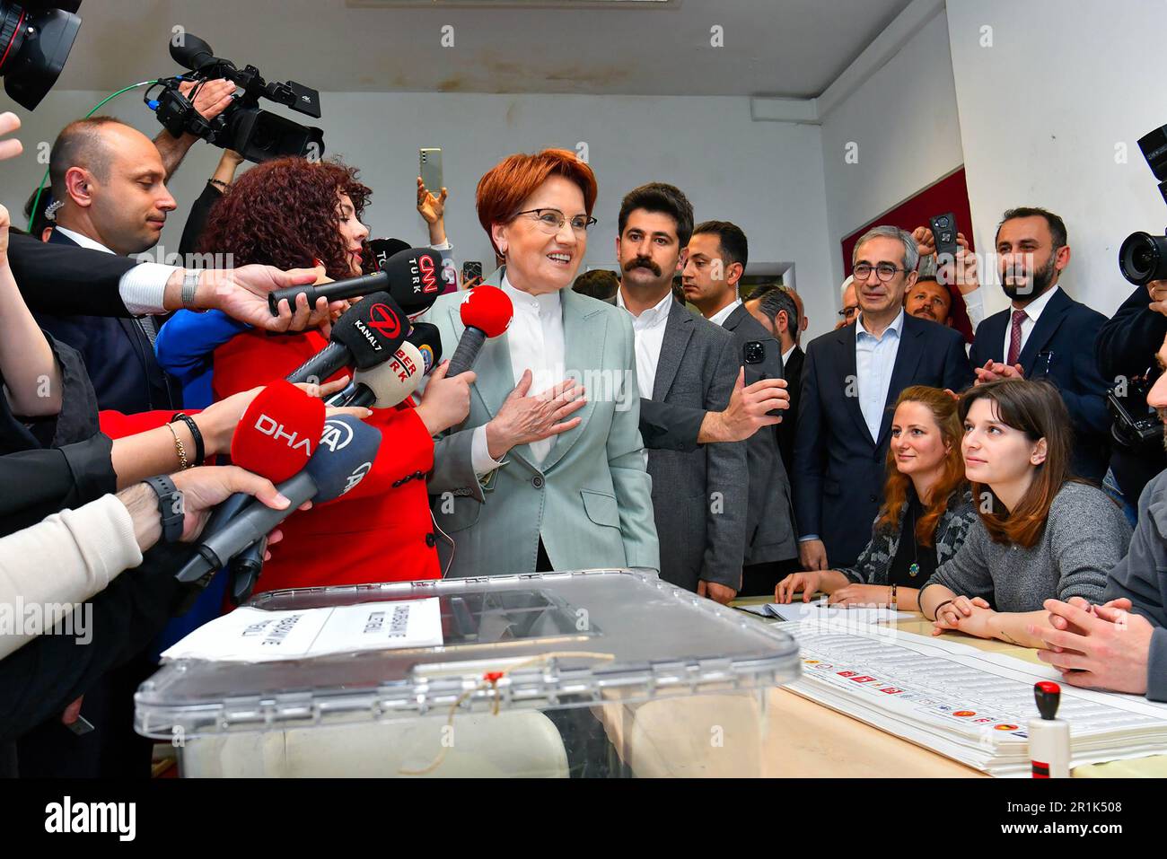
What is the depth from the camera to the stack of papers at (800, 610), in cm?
201.2
